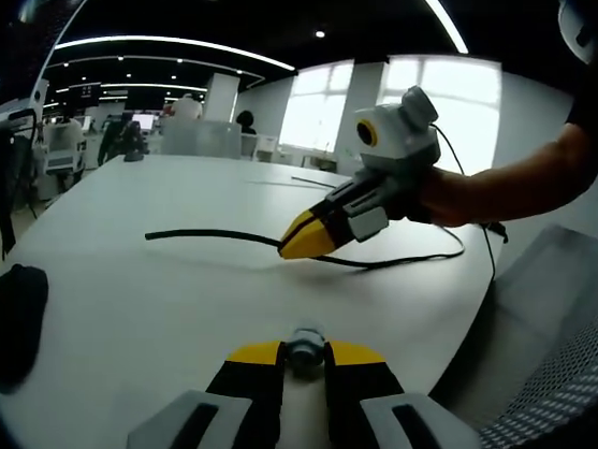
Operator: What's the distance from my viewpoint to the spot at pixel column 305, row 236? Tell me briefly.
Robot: Around 191 millimetres.
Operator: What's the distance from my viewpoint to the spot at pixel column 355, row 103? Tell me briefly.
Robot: Around 3140 millimetres.
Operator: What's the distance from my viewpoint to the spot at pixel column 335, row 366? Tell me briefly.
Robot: Around 76 millimetres.
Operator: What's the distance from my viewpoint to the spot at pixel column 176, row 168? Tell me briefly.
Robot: Around 646 millimetres.
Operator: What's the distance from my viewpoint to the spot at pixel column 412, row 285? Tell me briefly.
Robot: Around 239 millimetres.
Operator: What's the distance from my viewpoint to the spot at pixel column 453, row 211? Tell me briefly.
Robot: Around 187 millimetres.
